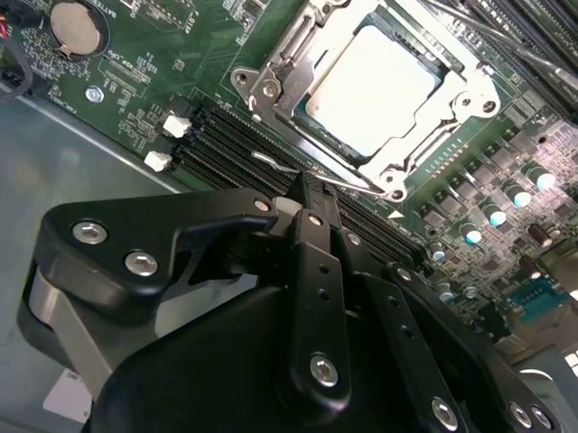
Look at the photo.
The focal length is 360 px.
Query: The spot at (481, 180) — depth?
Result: About 17 cm from the camera.
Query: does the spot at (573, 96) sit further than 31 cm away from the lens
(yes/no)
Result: no
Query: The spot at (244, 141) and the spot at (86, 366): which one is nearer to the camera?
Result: It looks like the spot at (86, 366) is nearer.
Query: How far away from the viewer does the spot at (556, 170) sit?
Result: The depth is 17 cm.
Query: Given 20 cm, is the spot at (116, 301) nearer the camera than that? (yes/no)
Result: yes
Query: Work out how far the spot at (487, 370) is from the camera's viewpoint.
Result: Roughly 9 cm from the viewpoint.
